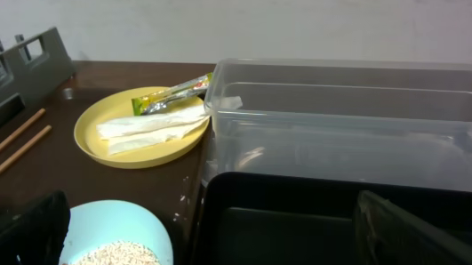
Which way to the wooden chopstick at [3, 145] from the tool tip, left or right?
Left
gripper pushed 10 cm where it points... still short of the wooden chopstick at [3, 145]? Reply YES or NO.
YES
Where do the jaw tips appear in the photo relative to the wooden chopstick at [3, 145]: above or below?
Below
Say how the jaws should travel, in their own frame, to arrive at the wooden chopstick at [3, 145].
Left 27.6 cm, down 13.2 cm, forward 25.6 cm
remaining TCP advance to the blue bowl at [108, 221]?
10.8 cm
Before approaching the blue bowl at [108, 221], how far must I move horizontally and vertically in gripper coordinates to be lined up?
Left 8.4 cm, down 11.5 cm
